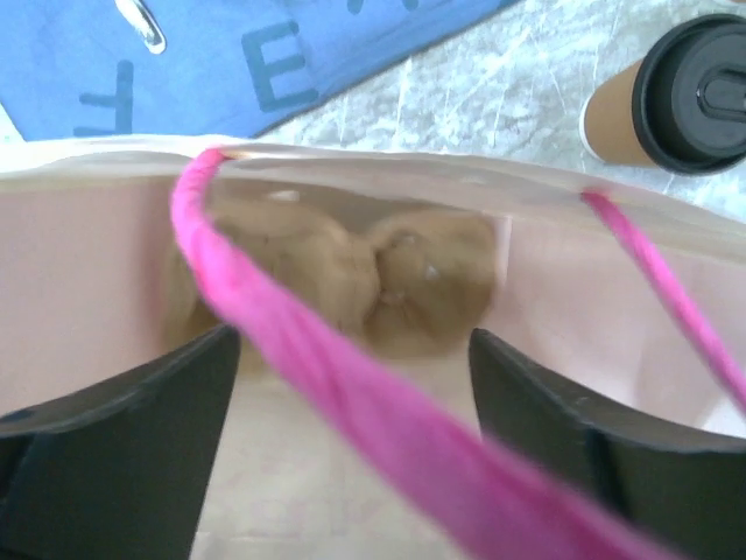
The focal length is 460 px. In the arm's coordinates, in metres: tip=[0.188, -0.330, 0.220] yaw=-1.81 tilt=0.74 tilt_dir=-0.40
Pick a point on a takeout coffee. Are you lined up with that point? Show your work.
Takeout coffee: at (669, 113)
Spot straight below the gripper: (353, 337)
Offset right in the picture ≈ 0.187 m
Offset up in the picture ≈ 0.098 m
Picture right, in the arm's axes = (cos(yaw), sin(yaw)) = (cos(-1.81), sin(-1.81)) = (-0.237, -0.972)
Picture up, in the arm's axes = (-sin(yaw), cos(yaw)) = (0.972, -0.237)
Move = offset right × picture right + offset up × picture up = 0.187 × (-0.237, -0.972) + 0.098 × (0.972, -0.237) = (0.051, -0.205) m
New position = tip + move = (0.188, -0.330) + (0.051, -0.205) = (0.239, -0.535) m
Length of the move = √(0.051² + (-0.205)²) = 0.211 m
Lined up (within 0.02 m)? 0.211 ≥ 0.02, so no
